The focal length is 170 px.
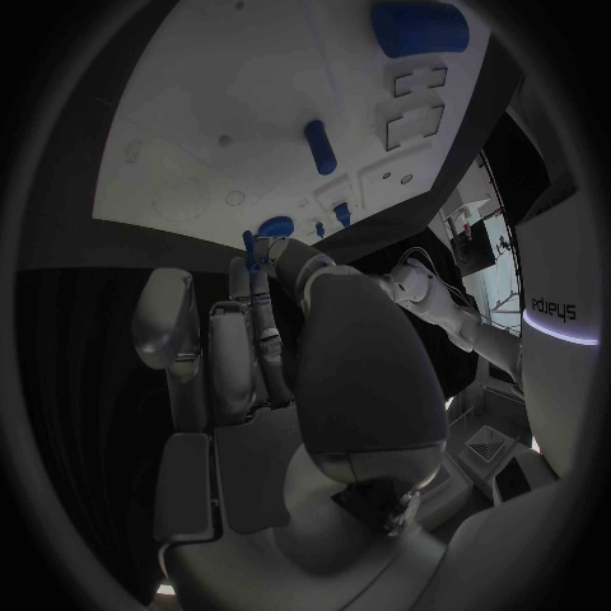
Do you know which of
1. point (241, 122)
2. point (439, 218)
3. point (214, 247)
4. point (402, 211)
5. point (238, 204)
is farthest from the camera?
point (439, 218)

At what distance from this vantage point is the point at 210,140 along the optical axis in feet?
0.30

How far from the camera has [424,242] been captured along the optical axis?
1078 millimetres

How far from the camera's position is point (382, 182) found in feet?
0.72

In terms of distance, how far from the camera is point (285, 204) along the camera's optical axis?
0.22 meters

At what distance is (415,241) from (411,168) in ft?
3.71

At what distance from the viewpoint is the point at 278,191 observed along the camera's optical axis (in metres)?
0.19

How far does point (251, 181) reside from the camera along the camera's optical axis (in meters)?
0.15

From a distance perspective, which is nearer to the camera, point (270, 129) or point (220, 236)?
point (270, 129)

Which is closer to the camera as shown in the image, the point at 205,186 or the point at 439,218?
the point at 205,186

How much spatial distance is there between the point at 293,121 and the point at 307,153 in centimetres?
3.7

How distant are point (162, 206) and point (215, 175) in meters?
0.06

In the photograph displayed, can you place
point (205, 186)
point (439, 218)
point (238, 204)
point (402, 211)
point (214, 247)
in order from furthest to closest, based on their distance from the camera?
point (439, 218) > point (402, 211) > point (214, 247) > point (238, 204) > point (205, 186)

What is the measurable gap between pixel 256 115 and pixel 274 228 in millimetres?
158

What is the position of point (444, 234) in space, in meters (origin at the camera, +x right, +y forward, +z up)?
(1.217, 1.102, 0.477)

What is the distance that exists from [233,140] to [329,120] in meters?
0.08

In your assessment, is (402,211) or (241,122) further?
(402,211)

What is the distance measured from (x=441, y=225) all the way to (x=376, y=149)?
149.2 centimetres

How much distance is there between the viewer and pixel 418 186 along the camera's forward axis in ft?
0.83

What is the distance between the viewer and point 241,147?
0.358ft

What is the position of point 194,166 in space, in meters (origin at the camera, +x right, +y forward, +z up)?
(-0.093, 0.114, 0.097)

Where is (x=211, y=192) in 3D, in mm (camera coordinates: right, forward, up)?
(-93, 151, 94)

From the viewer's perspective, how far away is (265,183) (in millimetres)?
162
